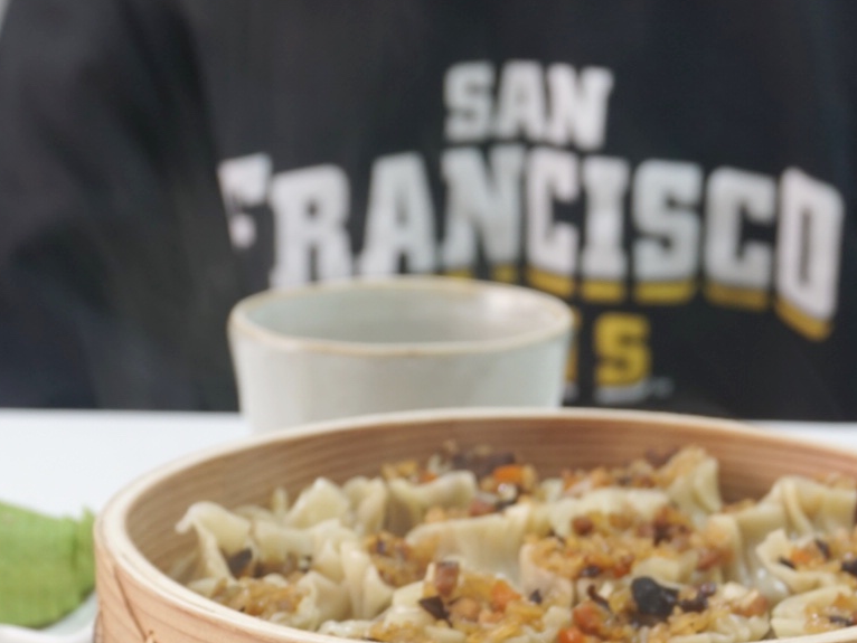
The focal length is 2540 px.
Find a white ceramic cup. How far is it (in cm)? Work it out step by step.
Location: (395, 350)
Edges: (232, 357), (568, 339)
Size in pixels = √((568 − 232)² + (357 − 339)²) = 336 px
Actual size ≈ 10.8 cm
Distance = focal length × actual size ÷ size in pixels = 2540 × 10.8 ÷ 336 = 81.6 cm
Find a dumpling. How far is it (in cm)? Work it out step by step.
Location: (478, 541)
Edges: (407, 544), (525, 539)
Size in pixels = √((525 − 407)² + (544 − 539)²) = 118 px
Actual size ≈ 3.2 cm
Distance = focal length × actual size ÷ size in pixels = 2540 × 3.2 ÷ 118 = 68.9 cm
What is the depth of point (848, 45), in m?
1.203
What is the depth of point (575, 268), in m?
1.250
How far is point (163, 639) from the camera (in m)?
0.585
